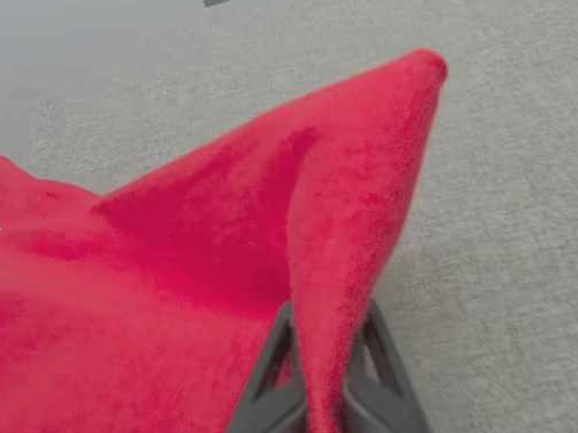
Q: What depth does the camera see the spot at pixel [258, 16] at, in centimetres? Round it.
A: Estimated at 34 centimetres.
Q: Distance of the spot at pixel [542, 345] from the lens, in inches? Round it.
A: 5 inches from the camera.
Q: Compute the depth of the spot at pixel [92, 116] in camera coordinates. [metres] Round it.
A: 0.29 metres, roughly.
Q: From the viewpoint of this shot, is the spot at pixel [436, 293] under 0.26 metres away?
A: Yes.
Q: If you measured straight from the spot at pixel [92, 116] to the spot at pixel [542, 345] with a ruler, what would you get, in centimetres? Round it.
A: That's roughly 24 centimetres.
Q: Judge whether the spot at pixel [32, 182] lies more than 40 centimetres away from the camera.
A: No.
